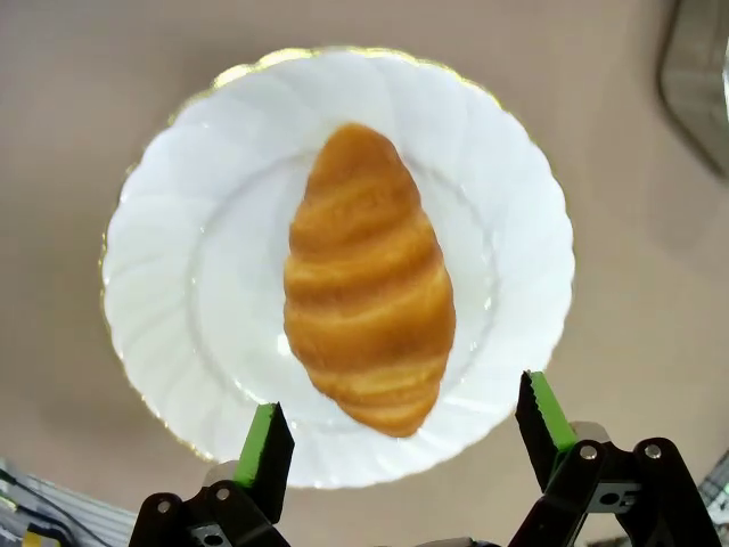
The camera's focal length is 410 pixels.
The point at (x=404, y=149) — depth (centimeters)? 15.6 cm
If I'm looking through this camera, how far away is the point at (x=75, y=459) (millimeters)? 223 mm
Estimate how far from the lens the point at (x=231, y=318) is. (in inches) 7.1 in
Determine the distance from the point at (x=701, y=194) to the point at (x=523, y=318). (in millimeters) 154 mm
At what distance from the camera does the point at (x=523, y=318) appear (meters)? 0.198 m
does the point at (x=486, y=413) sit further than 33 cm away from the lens No
